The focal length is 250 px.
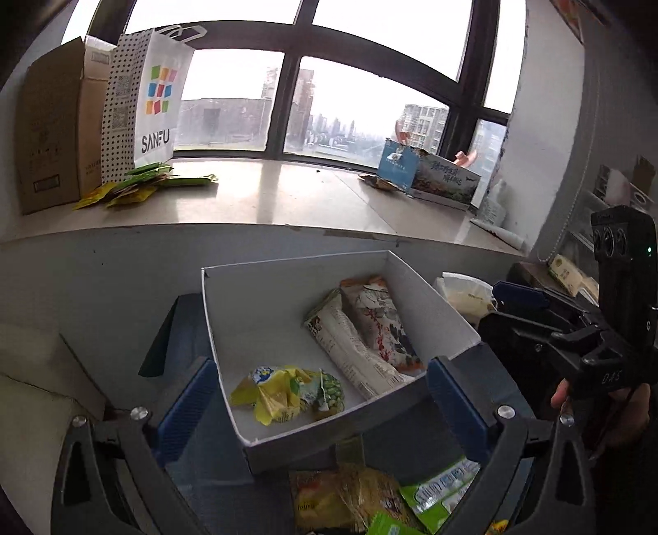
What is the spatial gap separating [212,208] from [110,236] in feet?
0.597

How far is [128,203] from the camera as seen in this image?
337 millimetres

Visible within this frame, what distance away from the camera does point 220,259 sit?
0.373 metres

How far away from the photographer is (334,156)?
866mm

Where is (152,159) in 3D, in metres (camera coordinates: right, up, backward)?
(-0.472, 0.344, -0.512)

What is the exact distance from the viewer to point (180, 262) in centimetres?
35.3

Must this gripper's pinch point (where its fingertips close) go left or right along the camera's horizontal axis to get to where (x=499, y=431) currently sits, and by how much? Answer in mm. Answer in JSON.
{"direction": "right", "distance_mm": 57}

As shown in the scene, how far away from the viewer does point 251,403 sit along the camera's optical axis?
257mm

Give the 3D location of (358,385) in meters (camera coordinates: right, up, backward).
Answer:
(0.041, -0.122, -0.289)

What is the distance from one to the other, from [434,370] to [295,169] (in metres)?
0.723

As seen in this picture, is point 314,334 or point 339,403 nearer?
point 339,403

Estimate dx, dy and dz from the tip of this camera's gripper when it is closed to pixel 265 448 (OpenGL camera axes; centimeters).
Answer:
(-4.2, -8.1, -1.9)

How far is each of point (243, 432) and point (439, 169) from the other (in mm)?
835

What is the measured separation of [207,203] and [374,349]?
1.188 feet

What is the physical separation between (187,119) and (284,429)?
915 millimetres

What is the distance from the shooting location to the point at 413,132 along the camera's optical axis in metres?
0.855

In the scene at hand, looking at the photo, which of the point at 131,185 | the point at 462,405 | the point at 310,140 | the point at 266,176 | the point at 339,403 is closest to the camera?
the point at 462,405

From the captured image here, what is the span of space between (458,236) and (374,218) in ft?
0.746

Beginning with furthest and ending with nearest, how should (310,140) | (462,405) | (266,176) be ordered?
(310,140), (266,176), (462,405)

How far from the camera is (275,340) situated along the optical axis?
1.172 feet

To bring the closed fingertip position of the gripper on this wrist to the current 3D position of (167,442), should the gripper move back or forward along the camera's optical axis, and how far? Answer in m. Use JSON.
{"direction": "back", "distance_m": 0.072}

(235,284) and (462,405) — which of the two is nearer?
(462,405)

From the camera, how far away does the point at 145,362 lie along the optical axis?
0.443 metres

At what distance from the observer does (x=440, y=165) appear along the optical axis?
26.78 inches

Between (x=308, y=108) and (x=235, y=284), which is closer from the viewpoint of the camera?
(x=235, y=284)

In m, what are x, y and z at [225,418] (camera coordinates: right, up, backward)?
(-0.114, -0.154, -0.247)

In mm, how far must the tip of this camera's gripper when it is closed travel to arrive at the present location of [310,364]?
218
